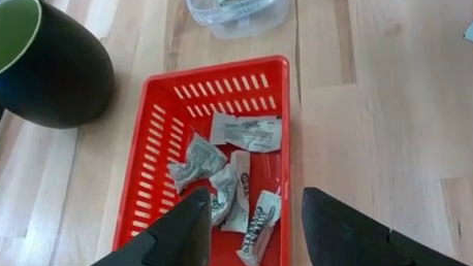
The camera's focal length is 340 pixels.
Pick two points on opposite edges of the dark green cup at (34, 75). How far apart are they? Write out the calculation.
Actual size ≈ 9.4 cm
Edges: (11, 112), (71, 19)
Size in the image = √((71 − 11)² + (112 − 19)²) = 111 px
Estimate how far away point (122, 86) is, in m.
0.349
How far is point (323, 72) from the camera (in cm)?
27.2
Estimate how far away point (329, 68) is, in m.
0.271
